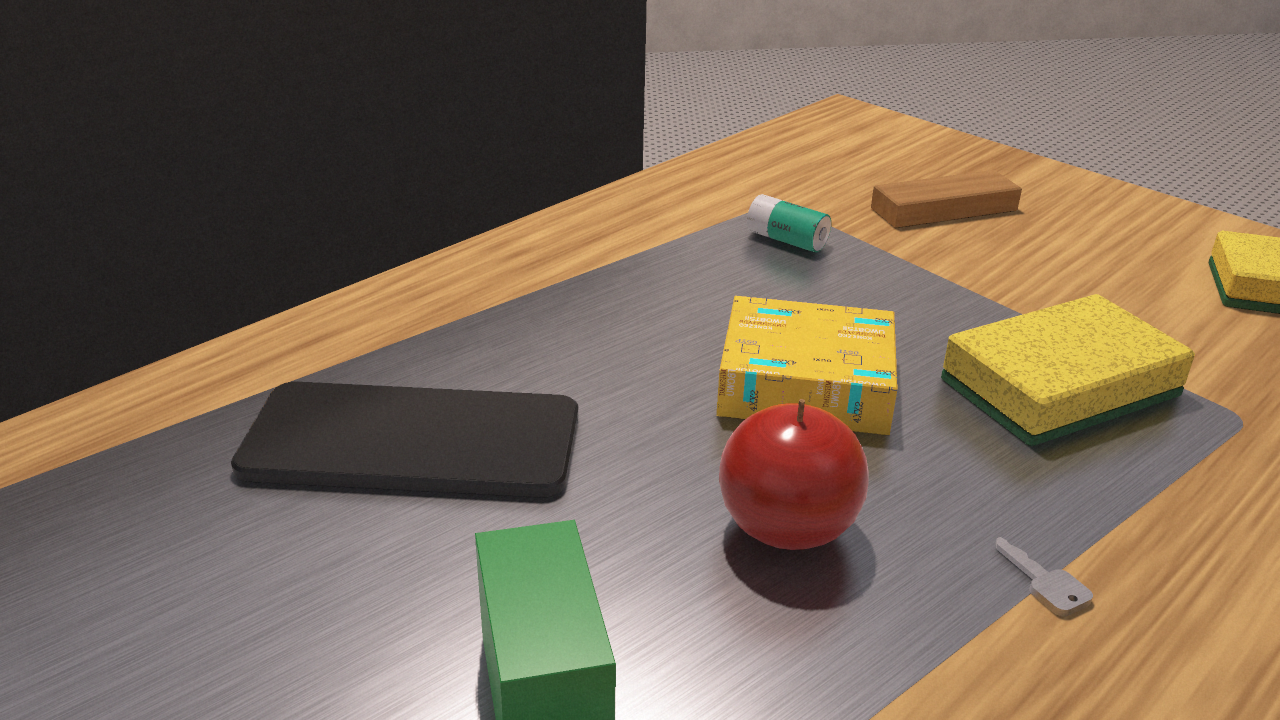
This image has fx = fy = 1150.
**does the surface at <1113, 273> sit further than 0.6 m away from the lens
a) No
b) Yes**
b

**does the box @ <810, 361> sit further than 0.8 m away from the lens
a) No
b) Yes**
a

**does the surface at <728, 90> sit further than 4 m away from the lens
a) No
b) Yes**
a

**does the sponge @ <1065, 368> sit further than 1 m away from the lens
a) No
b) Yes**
a

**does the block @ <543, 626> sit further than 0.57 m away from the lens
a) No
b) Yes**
a

